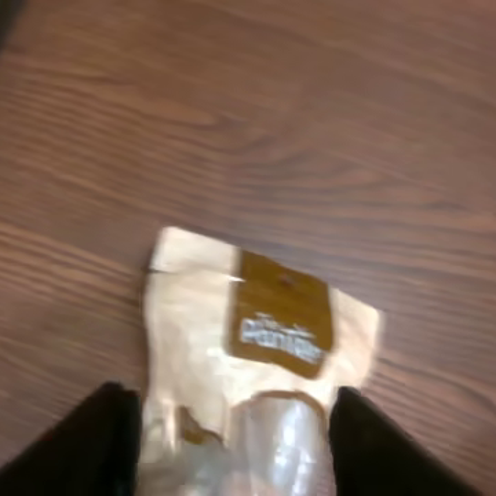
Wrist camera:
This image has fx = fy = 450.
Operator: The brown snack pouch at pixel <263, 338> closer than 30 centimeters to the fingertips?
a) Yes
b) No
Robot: a) Yes
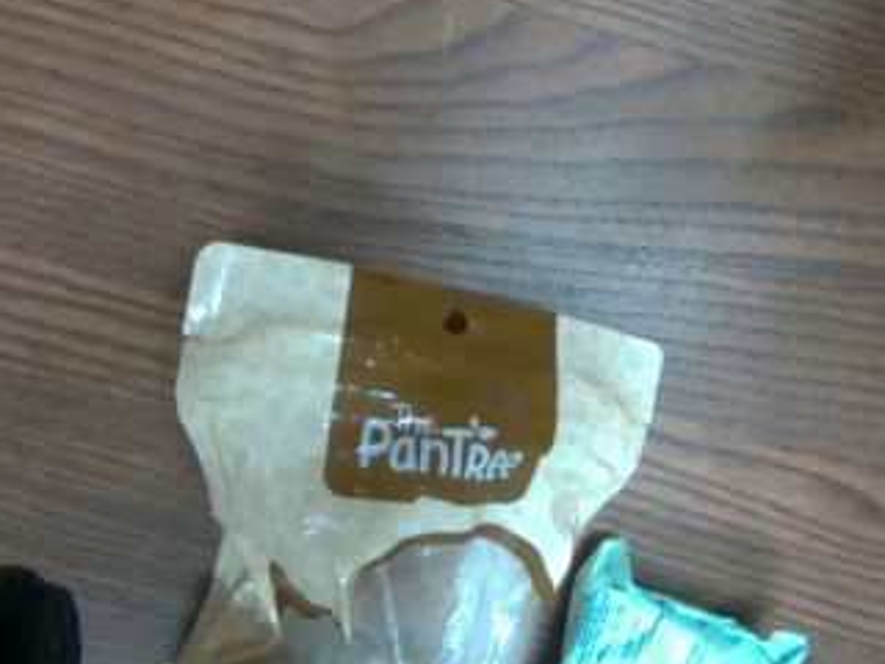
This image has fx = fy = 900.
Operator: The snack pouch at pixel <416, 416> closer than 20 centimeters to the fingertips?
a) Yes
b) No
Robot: a) Yes
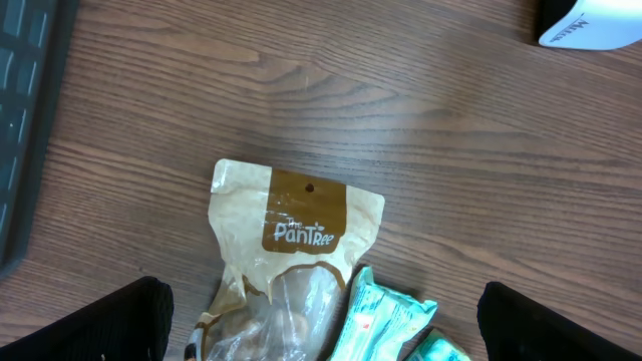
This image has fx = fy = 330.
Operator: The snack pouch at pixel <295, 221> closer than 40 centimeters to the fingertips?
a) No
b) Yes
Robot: b) Yes
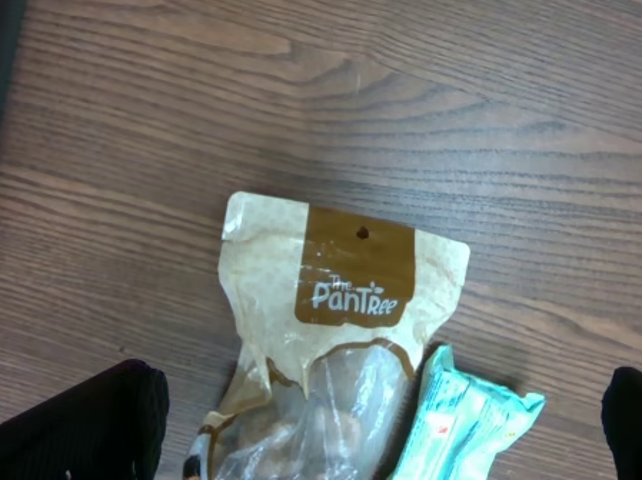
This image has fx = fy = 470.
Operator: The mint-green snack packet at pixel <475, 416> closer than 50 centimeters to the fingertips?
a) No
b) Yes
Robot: b) Yes
